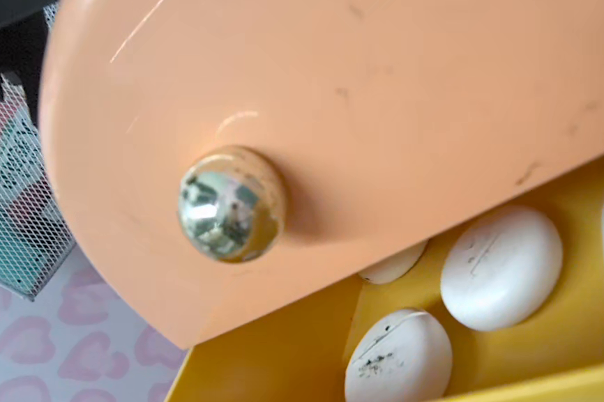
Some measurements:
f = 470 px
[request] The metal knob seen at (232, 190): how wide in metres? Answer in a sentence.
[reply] From the image, the width of the metal knob seen at (232, 190) is estimated at 0.022 m.
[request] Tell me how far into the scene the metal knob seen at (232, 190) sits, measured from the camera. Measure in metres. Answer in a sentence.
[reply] Measured from the camera, the metal knob seen at (232, 190) is 0.093 m away.
